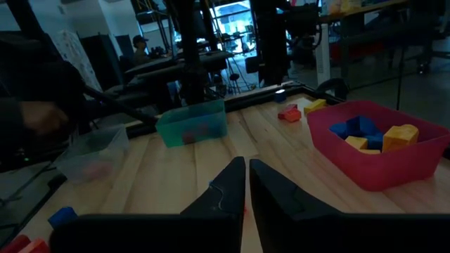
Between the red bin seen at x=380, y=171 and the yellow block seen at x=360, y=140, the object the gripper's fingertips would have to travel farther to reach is the yellow block.
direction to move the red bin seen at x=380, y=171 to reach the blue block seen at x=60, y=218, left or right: left
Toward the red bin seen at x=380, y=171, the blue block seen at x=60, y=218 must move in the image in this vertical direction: up.
